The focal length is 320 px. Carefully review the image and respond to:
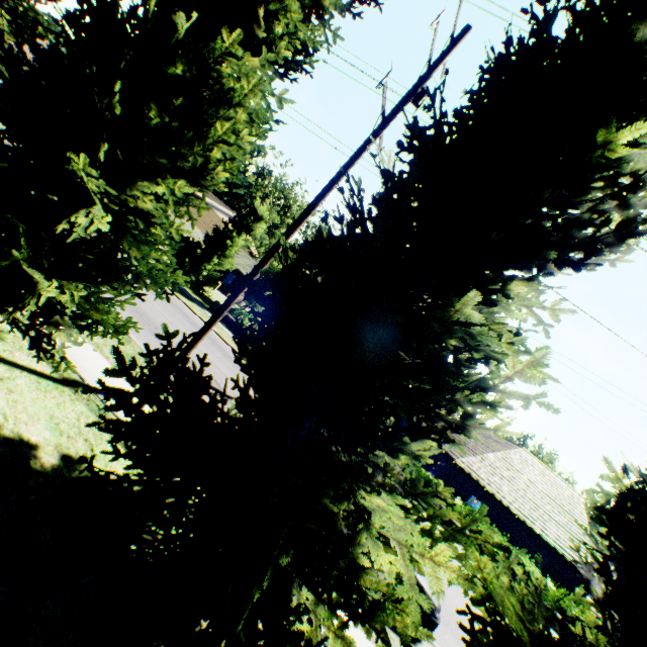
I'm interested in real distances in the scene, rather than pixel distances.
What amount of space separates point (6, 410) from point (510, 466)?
28917 millimetres

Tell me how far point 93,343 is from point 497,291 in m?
9.30

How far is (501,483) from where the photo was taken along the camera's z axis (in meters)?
22.9

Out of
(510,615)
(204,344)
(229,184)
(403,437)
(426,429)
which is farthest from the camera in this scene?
(229,184)

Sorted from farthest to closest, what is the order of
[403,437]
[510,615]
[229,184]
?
[229,184] → [510,615] → [403,437]

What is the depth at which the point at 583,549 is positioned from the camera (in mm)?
22000

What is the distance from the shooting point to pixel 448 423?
3.81 meters

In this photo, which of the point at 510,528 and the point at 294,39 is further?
the point at 510,528

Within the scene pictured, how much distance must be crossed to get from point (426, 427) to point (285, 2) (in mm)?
6741

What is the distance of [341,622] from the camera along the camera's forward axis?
2.87 meters

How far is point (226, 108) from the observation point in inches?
214

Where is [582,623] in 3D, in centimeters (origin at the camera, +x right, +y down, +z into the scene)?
(1467, 1695, 1830)

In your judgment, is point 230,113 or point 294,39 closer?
point 230,113

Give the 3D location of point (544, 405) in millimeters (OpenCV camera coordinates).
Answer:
(1976, 737, 2895)

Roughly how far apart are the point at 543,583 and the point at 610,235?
25509mm

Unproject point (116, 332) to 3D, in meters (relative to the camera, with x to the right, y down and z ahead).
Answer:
(-3.99, 0.17, 6.24)

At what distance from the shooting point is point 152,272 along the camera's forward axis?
21.3 ft

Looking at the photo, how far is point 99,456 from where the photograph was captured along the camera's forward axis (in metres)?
5.66

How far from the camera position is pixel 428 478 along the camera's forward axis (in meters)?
20.6

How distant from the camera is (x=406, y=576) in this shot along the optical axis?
2.69 metres

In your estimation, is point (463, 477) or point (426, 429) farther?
point (463, 477)

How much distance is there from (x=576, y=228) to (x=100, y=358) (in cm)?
978

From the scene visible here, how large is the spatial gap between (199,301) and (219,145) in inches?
776
